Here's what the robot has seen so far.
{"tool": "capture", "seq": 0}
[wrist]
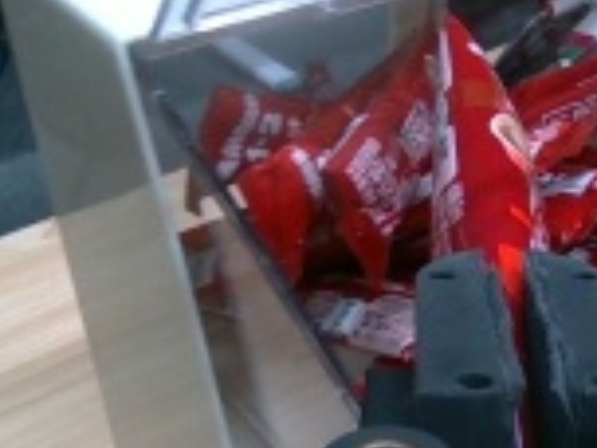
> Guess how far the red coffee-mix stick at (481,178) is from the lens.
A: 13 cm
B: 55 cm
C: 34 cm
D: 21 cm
A
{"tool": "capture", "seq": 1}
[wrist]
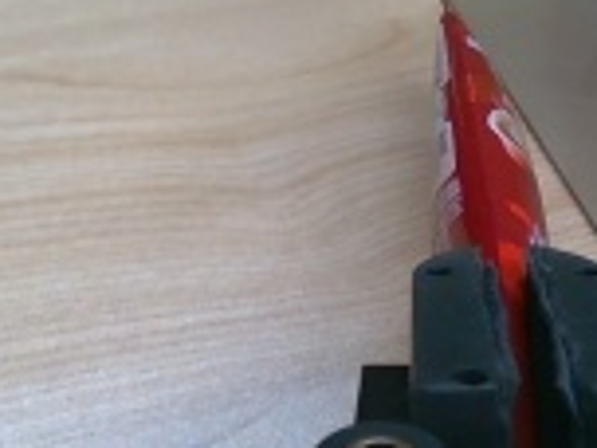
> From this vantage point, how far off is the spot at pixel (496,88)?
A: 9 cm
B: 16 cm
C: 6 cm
B
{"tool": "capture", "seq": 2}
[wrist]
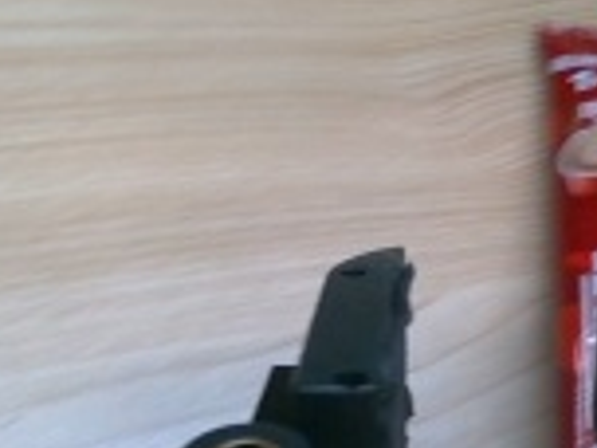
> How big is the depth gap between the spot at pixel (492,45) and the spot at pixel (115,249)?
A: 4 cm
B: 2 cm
A
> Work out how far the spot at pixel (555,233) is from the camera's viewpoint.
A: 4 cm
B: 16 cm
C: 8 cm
B
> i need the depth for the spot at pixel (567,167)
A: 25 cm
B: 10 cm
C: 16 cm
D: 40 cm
C
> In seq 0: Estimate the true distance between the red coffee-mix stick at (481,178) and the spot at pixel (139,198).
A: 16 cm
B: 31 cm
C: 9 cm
C
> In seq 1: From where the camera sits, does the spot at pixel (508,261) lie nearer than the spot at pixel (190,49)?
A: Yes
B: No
A
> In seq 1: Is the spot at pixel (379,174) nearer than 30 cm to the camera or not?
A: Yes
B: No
A
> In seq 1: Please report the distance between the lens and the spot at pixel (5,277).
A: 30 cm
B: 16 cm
B
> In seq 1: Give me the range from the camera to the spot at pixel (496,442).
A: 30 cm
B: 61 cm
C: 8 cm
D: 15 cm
C
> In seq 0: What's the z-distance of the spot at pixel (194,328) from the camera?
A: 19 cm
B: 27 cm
A
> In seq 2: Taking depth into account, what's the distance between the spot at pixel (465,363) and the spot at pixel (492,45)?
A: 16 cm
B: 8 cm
B
